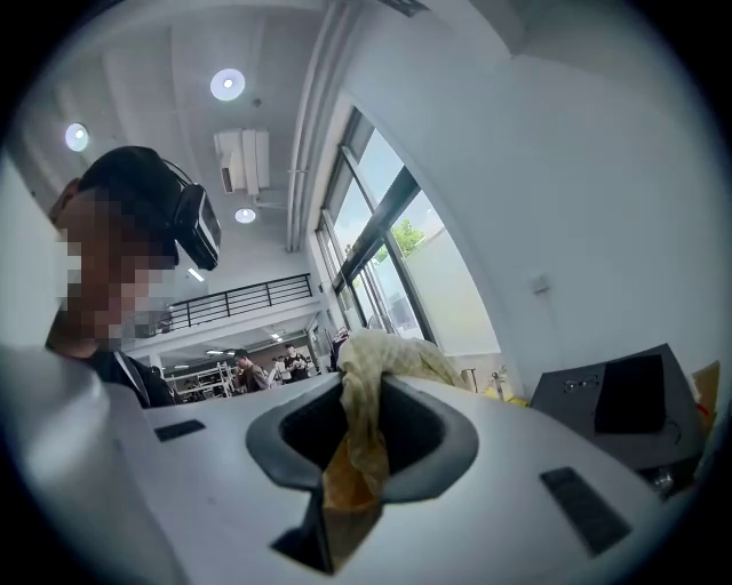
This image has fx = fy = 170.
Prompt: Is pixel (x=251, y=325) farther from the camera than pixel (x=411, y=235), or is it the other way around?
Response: pixel (x=251, y=325)

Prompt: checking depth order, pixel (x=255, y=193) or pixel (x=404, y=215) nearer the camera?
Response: pixel (x=404, y=215)

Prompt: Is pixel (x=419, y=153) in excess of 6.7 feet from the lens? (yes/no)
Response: no

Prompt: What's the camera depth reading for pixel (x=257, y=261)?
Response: approx. 15.6 feet

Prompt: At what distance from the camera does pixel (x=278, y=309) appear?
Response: approx. 14.8 feet

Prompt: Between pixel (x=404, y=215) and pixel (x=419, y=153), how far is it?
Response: approx. 2.7 feet

